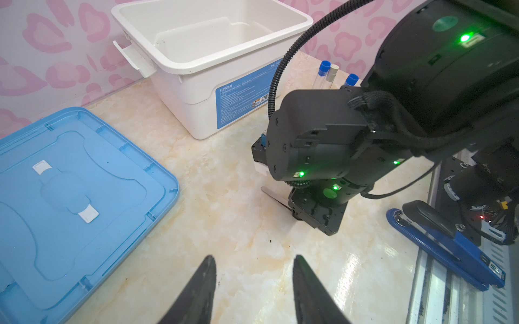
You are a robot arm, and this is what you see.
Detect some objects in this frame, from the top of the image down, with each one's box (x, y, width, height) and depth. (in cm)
- white plastic bin: [111, 0, 202, 139]; 26.3 cm
- blue plastic lid: [318, 60, 13, 16]; 29.3 cm
- blue-capped tube: [312, 60, 19, 29]; 29.3 cm
- blue plastic lid: [0, 107, 179, 217]; 30.3 cm

